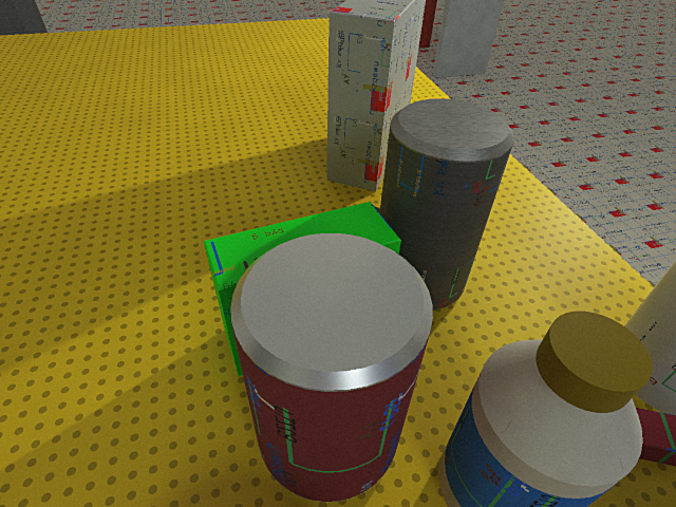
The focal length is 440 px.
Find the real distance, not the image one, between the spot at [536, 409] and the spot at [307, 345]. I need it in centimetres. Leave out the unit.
7.8
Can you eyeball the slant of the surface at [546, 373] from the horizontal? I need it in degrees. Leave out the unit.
88
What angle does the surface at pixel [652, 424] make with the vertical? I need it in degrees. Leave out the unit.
90
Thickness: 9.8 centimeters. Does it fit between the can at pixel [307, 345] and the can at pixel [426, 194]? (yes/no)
no
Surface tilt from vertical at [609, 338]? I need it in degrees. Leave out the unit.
90
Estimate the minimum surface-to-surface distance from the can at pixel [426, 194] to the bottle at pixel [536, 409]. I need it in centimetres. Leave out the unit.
7.9
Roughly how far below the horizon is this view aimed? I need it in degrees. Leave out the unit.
43
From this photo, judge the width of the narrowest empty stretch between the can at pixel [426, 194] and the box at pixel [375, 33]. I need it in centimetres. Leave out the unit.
7.6
